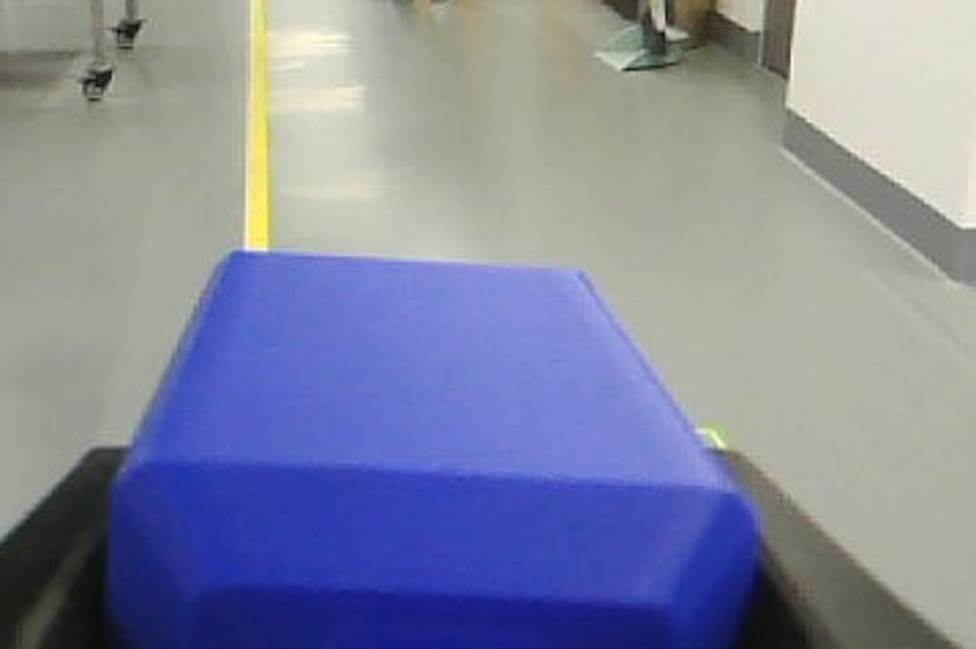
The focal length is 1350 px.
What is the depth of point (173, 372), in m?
0.116
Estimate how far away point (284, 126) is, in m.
3.870
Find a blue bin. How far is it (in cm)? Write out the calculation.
Position in the image: (418, 500)
Edge pixels: (107, 579), (748, 586)
Size in pixels = √((748 - 107)² + (586 - 579)²) = 641 px
Physical size ≈ 4.4 cm
Distance = focal length · physical size / size in pixels = 1350 · 4.4 / 641 = 9.3 cm
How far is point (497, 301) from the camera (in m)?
0.138
